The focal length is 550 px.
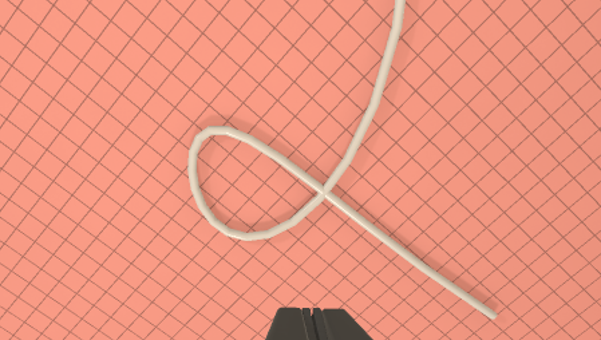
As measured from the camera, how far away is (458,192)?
0.259 m

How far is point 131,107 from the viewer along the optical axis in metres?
0.230

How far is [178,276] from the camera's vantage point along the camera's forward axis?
256mm

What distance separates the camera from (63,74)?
22.2 cm

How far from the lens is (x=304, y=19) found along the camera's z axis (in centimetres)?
22.8

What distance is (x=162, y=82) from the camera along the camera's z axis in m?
0.228

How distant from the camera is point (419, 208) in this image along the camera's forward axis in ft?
0.849

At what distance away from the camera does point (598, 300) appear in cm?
28.5

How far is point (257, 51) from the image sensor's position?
22.9cm
